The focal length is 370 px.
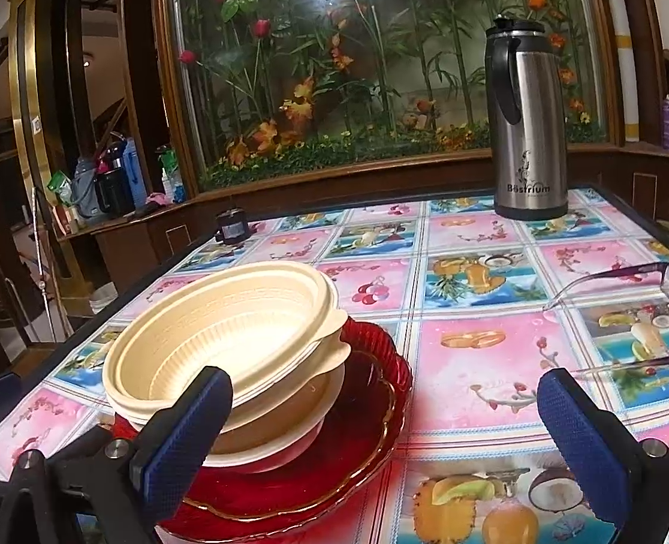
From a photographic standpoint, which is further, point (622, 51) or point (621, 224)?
point (622, 51)

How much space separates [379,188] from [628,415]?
1249 mm

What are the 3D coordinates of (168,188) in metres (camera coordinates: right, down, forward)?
(-0.786, -0.378, 1.573)

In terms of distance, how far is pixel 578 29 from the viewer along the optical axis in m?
0.965

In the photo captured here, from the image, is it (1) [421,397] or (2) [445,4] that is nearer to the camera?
(1) [421,397]

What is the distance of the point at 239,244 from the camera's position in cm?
68.9

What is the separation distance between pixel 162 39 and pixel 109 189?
2.494 ft

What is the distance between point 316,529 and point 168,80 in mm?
1727

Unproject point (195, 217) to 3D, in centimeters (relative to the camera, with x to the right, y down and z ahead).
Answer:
(-64.1, -24.3, 159.8)

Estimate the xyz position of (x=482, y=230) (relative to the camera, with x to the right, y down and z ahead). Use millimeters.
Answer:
(213, -60, 501)

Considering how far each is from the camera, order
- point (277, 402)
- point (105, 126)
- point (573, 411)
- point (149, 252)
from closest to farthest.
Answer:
1. point (573, 411)
2. point (277, 402)
3. point (149, 252)
4. point (105, 126)

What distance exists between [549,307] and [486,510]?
0.679 feet

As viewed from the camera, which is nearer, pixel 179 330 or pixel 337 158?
pixel 179 330

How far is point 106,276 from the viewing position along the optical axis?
6.589 ft

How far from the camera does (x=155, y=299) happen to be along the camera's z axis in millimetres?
518

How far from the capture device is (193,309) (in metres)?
0.258

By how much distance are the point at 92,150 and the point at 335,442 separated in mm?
2423

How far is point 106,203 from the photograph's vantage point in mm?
1570

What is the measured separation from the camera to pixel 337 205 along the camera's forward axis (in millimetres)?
748

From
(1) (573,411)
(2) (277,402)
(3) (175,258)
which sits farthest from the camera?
(3) (175,258)

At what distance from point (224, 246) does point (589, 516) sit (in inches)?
26.84

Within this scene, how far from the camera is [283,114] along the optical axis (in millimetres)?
1382

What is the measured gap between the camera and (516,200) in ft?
1.655
